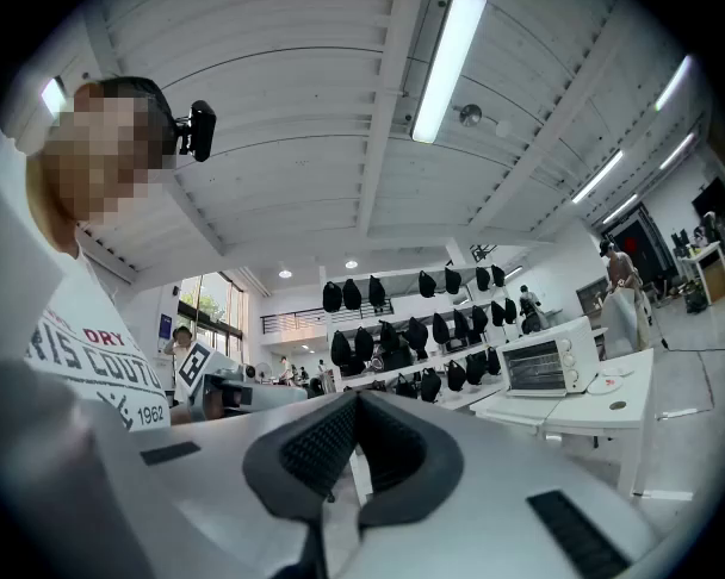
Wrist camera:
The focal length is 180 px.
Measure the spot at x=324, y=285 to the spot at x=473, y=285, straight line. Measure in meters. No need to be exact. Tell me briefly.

approx 2.0 m

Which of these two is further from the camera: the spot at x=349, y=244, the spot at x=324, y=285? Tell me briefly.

The spot at x=349, y=244.

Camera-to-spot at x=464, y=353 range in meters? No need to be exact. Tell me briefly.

Around 1.4 m.

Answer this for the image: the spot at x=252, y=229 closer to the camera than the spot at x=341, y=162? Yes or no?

no

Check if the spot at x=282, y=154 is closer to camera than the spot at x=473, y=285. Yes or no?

yes

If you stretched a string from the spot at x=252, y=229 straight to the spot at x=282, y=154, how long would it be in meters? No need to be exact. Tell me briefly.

Approximately 1.1 m.

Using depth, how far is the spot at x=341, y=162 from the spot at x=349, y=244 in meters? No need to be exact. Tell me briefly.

1.0 m or so.

